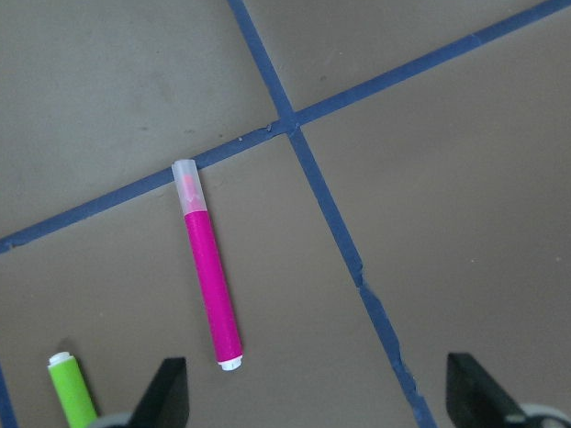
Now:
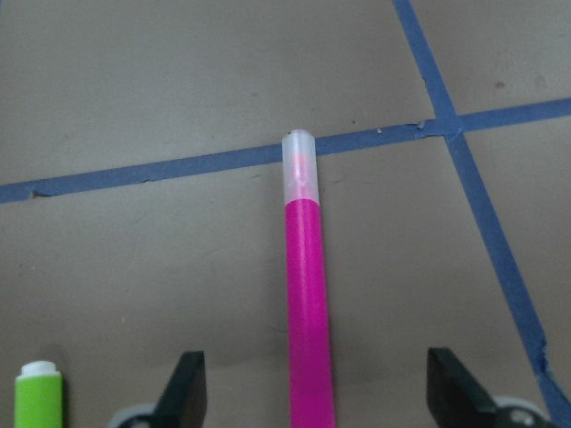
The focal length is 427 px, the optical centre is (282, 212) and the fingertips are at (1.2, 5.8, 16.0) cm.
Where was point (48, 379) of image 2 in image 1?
[68, 364]
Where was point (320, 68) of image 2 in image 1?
[187, 93]
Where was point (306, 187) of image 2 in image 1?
[194, 202]
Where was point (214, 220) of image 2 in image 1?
[140, 236]
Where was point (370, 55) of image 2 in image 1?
[223, 71]
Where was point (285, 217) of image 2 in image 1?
[187, 225]
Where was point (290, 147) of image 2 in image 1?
[178, 172]
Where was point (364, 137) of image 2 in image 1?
[231, 146]
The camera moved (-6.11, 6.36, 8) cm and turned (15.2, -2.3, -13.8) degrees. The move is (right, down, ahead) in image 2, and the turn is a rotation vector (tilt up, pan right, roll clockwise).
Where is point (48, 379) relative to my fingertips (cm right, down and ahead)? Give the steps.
Match in image 1: (68, 364)
Lens distortion: small
Without the rotation = (68, 364) rotated by (-15.2, 2.3, 13.8) degrees = (17, 438)
Disparity in y = 438 - 379 = 59 px
Pixels from centre = 438 - 212 = 226 px
Depth = (focal length · move down - pixels from centre · move ahead) / disparity = (427 · 6.36 - 226 · 8) / 59 = (2715.72 - 1808) / 59 = 907.72 / 59 = 15.4 cm
Right of the camera = (x - centre x) · depth / focal length = (48 - 282) · 15.4 / 427 = -8.4 cm
Down from the camera = (y - centre y) · depth / focal length = (379 - 212) · 15.4 / 427 = 6.0 cm
Offset = (right, down, depth) - fingertips = (-8.4, 6.0, 15.4) - (1.2, 5.8, 16.0) = (-9.6, 0.2, -0.6) cm
Would closing now pinch that exact spot? no
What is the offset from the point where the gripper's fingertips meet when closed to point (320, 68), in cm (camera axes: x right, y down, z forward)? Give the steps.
Match in image 1: (187, 93)
Lens distortion: small
Without the rotation = (187, 93) rotated by (-15.2, 2.3, 13.8) degrees = (225, 193)
Disparity in y = 193 - 68 = 125 px
Pixels from centre = 193 - 212 = -19 px
Depth = (focal length · move down - pixels from centre · move ahead) / disparity = (427 · 6.36 - (-19) · 8) / 125 = (2715.72 - (-152)) / 125 = 2867.72 / 125 = 22.9 cm
Right of the camera = (x - centre x) · depth / focal length = (320 - 282) · 22.9 / 427 = 2.0 cm
Down from the camera = (y - centre y) · depth / focal length = (68 - 212) · 22.9 / 427 = -7.7 cm
Offset = (right, down, depth) - fingertips = (2.0, -7.7, 22.9) - (1.2, 5.8, 16.0) = (0.8, -13.5, 6.9) cm
Would closing now pinch that exact spot? no
